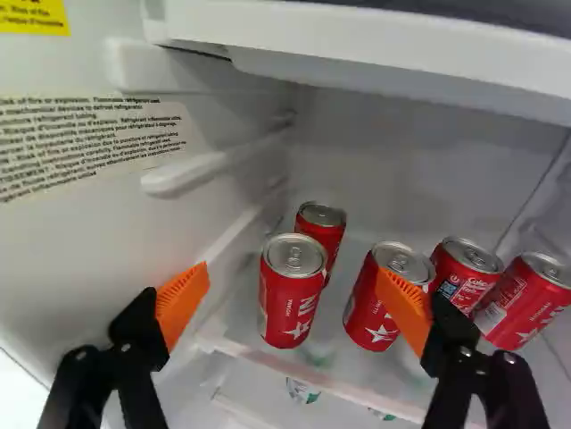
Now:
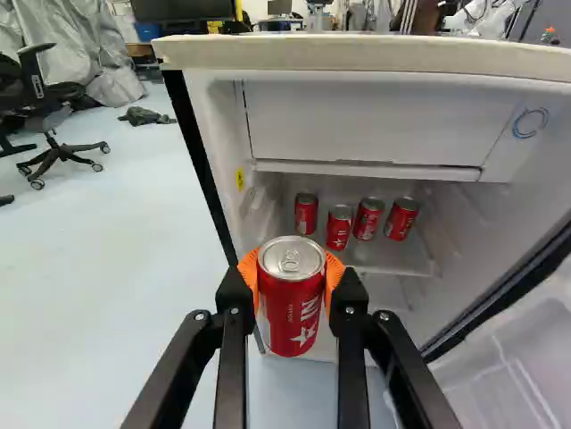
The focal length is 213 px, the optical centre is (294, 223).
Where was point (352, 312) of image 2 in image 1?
on the gripper
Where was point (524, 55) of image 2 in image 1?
out of view
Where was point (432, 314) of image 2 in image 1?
out of view
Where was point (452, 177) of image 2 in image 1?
out of view
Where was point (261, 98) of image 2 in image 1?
out of view
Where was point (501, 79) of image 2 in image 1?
out of view
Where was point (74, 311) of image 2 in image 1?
out of view
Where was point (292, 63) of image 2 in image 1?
out of view
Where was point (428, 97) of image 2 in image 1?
out of view
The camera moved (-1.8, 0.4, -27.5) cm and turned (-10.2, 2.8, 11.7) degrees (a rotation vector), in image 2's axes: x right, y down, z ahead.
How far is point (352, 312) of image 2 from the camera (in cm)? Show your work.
Match in image 1: it moves with the camera, so can't triangulate
Depth by eye ≈ 12.7 cm
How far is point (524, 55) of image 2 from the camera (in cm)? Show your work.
Match in image 1: out of view, so can't triangulate
Depth by eye ≈ 15.1 cm
